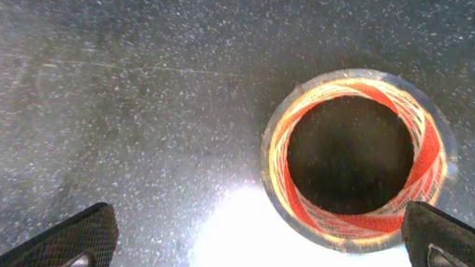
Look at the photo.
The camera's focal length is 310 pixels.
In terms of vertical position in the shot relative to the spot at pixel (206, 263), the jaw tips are further up.
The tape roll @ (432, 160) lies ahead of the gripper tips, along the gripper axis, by 0.049 m.
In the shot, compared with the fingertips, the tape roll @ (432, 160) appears higher.
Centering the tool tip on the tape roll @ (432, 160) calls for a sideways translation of 0.083 m right.
